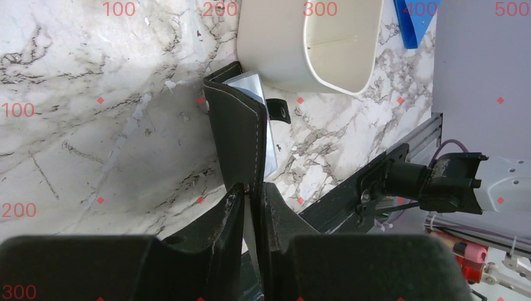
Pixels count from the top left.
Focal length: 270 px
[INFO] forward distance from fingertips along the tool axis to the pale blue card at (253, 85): 97 mm.
